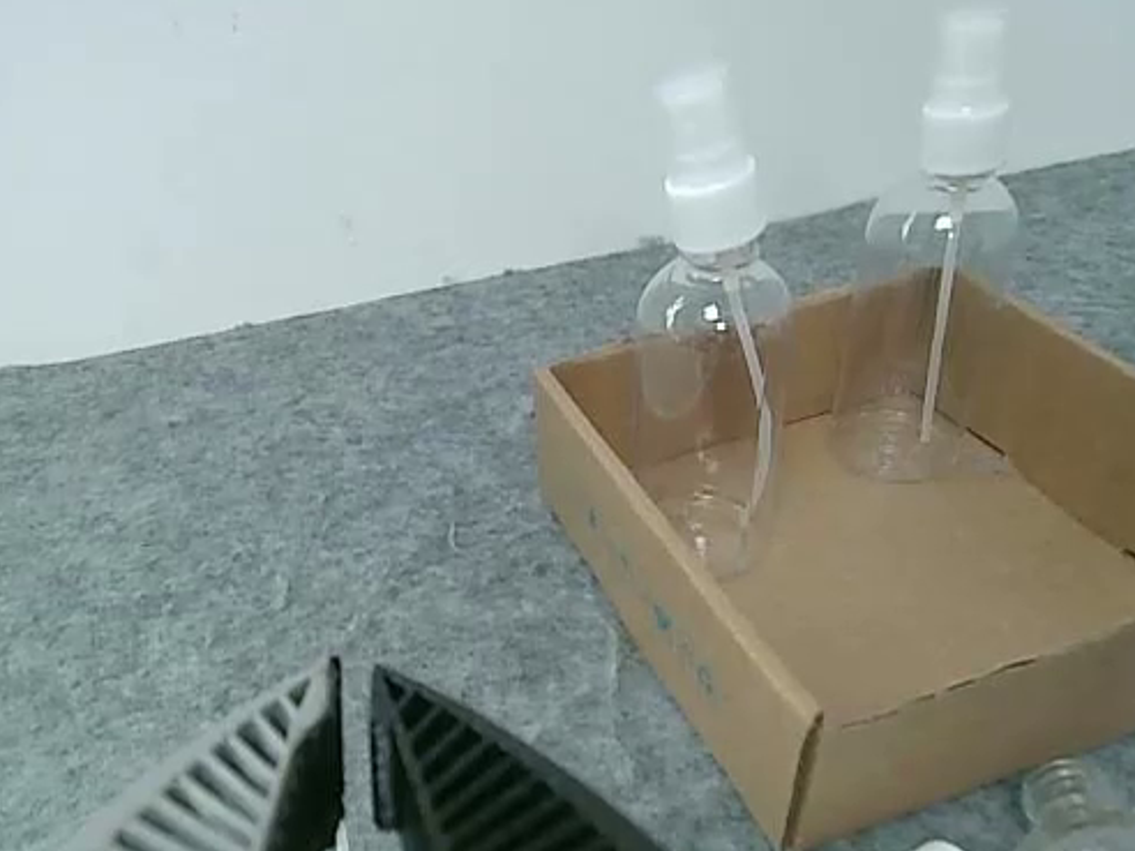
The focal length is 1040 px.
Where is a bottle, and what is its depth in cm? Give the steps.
Pixel: (944, 229)
Edges: (899, 480), (973, 10)
Size in pixels = √((973 - 899)² + (480 - 10)²) = 476 px
Actual size ≈ 14.3 cm
Depth = focal length × actual size / size in pixels = 1040 × 14.3 / 476 = 31.2 cm
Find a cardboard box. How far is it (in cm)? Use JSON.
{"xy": [933, 637], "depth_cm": 29.8}
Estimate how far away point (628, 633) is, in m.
0.312
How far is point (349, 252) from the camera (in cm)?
47.2
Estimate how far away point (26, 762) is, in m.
0.293
